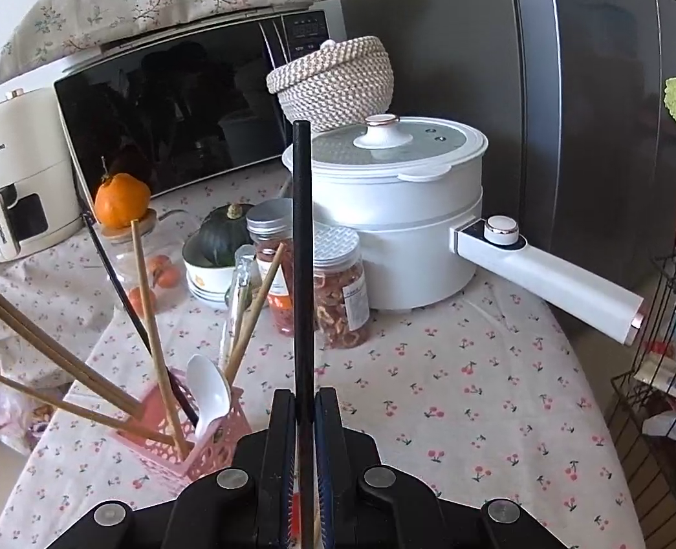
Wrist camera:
In this image, which is closer: the long handle at (x=556, y=284) or the white spoon at (x=206, y=384)? Return JSON. -> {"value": "white spoon"}
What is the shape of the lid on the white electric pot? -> The lid is round.
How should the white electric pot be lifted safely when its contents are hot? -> It should be held firmly by its handle, supported with a heat-protected hand, and kept level.
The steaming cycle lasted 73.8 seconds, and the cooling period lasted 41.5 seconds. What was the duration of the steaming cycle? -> The steaming cycle lasted 73.8 seconds.
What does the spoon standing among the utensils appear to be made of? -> The spoon appears to be made of plastic.
